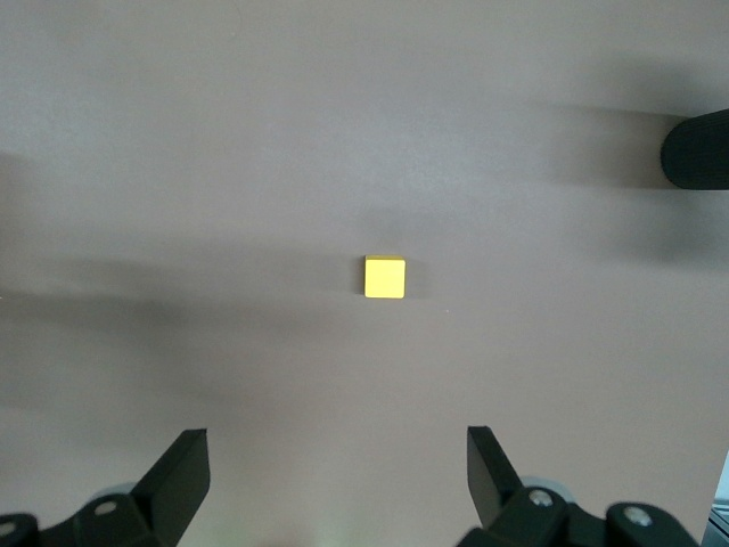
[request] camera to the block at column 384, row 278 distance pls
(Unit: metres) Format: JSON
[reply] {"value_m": 0.567}
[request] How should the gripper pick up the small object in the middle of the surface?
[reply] Grip it gently by opposite sides.
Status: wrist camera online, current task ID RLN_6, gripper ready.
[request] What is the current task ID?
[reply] The current task ID is RLN_6.
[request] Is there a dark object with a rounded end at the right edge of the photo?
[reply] Yes, a dark object with a rounded end sticks in from the right edge.
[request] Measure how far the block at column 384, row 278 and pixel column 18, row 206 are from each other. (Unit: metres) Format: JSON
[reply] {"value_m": 0.490}
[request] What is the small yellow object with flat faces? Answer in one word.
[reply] Block
